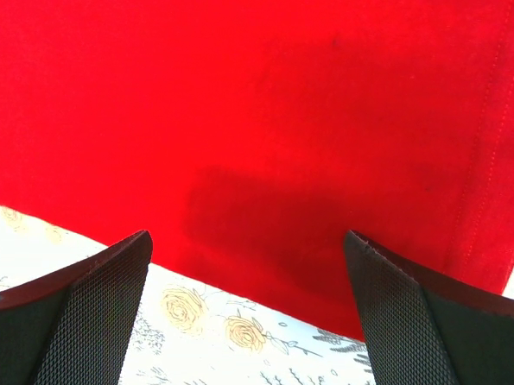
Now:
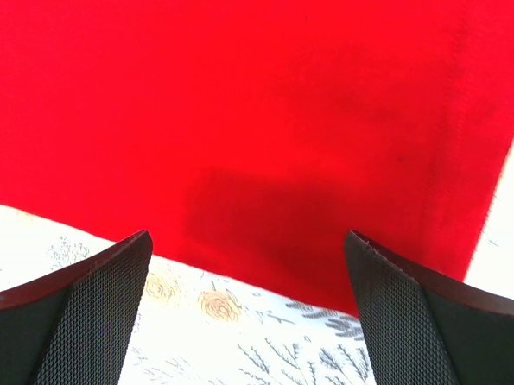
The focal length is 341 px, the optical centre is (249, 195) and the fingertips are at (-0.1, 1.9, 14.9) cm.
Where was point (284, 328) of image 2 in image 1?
[310, 360]
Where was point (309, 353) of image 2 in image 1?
out of view
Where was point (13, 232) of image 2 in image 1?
[39, 245]
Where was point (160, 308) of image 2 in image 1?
[183, 332]
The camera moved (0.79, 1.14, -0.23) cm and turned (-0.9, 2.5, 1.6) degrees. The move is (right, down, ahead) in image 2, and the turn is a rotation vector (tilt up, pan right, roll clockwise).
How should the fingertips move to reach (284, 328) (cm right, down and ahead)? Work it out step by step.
Same point in image 1: (310, 360)
Lens distortion: small
Without the rotation = (310, 360) rotated by (0.9, -2.5, -1.6) degrees = (299, 351)
Parallax in y = 351 - 328 = 23 px
Pixels from centre = 351 - 195 = 156 px
Depth = (focal length · move down - pixels from centre · move ahead) / parallax = (341 · 1.14 - 156 · (-0.23)) / 23 = (388.74 - (-35.88)) / 23 = 424.62 / 23 = 18.5 cm
Right of the camera = (x - centre x) · depth / focal length = (284 - 249) · 18.5 / 341 = 1.9 cm
Down from the camera = (y - centre y) · depth / focal length = (328 - 195) · 18.5 / 341 = 7.2 cm
Offset = (right, down, depth) - fingertips = (1.9, 7.2, 18.5) - (-0.1, 1.9, 14.9) = (2.0, 5.3, 3.6) cm
Between the fingers? no
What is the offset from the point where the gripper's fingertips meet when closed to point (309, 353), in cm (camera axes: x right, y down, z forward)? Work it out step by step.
Same point in image 1: out of view, so can't triangulate
Estimated depth ≈ 18.3 cm
Right of the camera = (x - centre x) · depth / focal length = (309 - 249) · 18.3 / 341 = 3.2 cm
Down from the camera = (y - centre y) · depth / focal length = (353 - 195) · 18.3 / 341 = 8.5 cm
Offset = (right, down, depth) - fingertips = (3.2, 8.5, 18.3) - (-0.1, 1.9, 14.9) = (3.3, 6.6, 3.4) cm
Between the fingers? no
